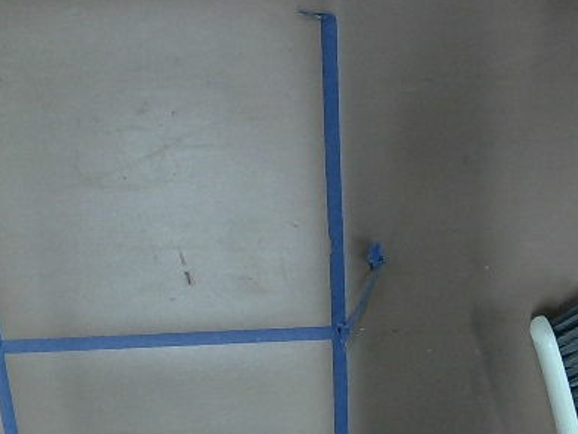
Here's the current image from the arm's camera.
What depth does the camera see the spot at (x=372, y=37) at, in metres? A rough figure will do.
Around 0.44 m.
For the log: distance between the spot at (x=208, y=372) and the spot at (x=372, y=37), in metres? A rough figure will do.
Around 0.26 m.
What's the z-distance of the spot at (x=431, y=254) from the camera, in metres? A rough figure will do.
Around 0.47 m.
